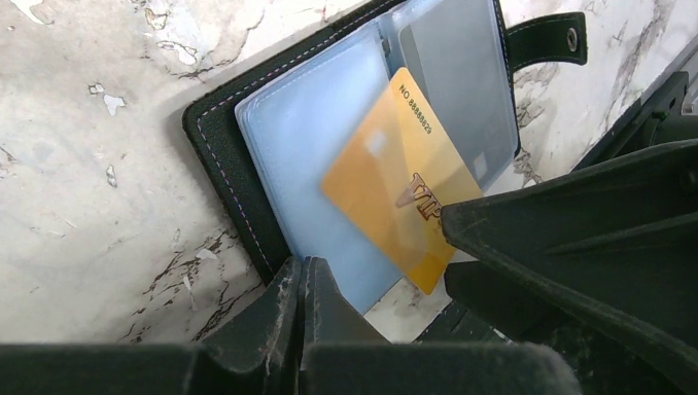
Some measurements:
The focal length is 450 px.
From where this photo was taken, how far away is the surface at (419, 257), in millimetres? ~186 mm.
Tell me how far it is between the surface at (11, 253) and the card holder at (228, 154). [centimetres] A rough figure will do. ~6 cm.
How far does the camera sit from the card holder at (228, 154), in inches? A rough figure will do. ~5 in.
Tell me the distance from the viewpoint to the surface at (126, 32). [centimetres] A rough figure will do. ~11 cm.
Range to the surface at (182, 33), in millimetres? ~117 mm.
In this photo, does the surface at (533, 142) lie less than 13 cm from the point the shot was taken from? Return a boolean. False
